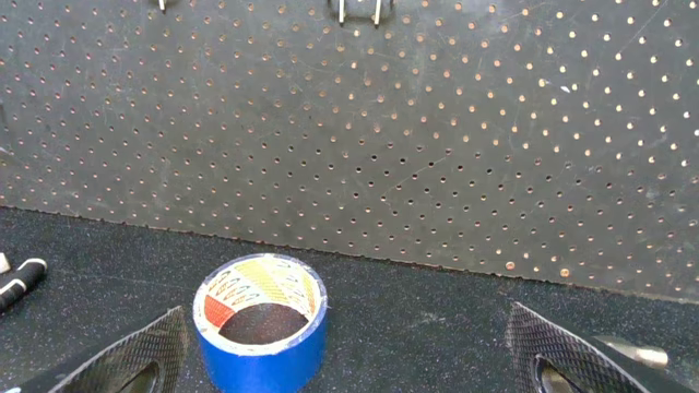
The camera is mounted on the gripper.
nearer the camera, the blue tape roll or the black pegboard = the blue tape roll
